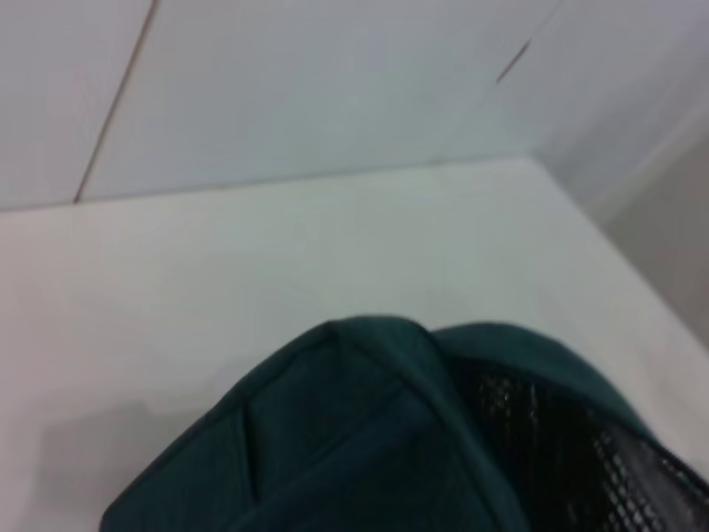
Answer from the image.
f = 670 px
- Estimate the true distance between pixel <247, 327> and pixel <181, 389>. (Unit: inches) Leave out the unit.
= 2.7
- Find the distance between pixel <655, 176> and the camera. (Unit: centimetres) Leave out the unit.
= 156.0
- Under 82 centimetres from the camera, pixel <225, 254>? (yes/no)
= yes
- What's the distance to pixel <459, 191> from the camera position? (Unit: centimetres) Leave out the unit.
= 71.0
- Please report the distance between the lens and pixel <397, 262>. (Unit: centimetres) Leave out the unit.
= 57.2
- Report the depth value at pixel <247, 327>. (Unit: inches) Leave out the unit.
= 17.2
